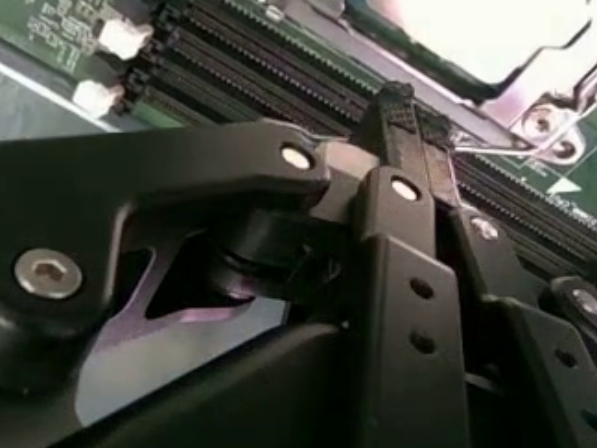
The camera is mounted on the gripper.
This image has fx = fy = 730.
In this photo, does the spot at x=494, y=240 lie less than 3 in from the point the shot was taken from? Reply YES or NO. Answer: NO
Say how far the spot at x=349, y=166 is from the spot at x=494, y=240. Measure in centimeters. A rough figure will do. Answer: Straight line: 3 cm.
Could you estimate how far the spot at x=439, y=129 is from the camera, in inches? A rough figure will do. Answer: Estimated at 6 in.
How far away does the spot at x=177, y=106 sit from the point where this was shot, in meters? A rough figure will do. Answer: Its depth is about 0.19 m.
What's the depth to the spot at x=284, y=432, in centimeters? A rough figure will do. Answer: 7 cm.
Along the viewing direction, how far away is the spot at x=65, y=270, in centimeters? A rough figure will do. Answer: Roughly 7 cm from the viewpoint.
